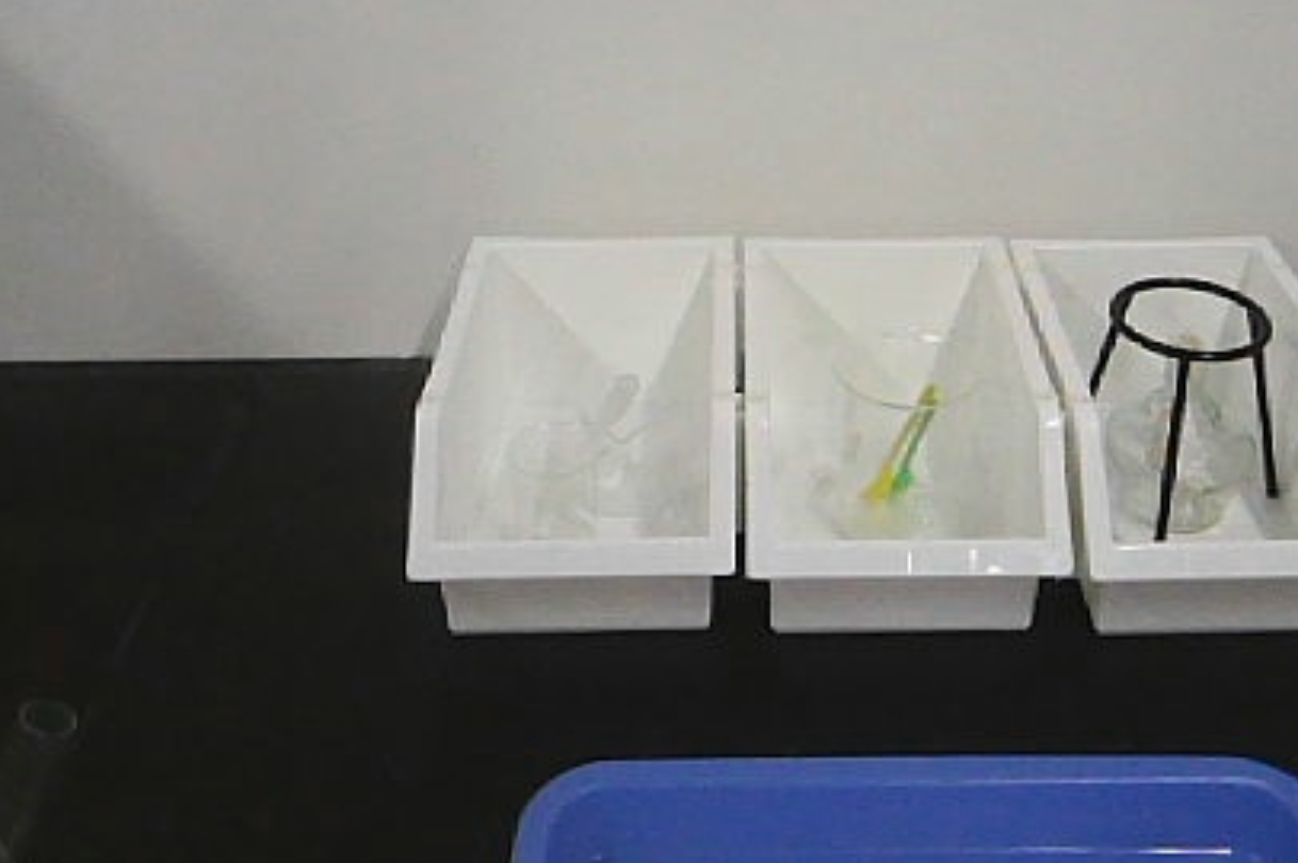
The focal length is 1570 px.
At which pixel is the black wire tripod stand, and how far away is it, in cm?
(1120, 334), 92.7 cm
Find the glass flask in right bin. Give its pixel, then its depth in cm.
(1219, 500), 86.9 cm
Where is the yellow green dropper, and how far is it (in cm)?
(893, 481), 86.0 cm
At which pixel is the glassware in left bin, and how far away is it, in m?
(589, 477), 0.880 m
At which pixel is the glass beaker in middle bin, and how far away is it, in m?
(896, 410), 0.943 m
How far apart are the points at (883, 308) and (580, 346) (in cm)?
18.3
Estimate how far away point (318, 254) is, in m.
0.986
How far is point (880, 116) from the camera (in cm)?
96.1
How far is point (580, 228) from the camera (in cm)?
98.3
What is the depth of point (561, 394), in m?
0.956
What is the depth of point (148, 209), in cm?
97.9
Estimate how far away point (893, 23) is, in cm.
93.7
